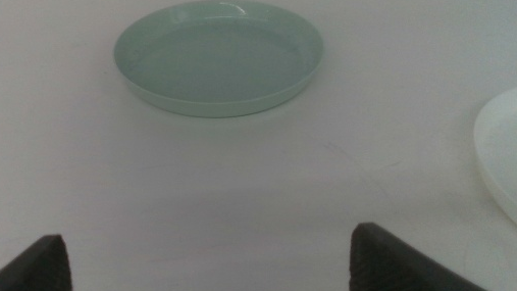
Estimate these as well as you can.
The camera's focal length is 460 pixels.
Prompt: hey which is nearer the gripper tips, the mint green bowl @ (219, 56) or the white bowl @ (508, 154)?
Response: The white bowl is nearer.

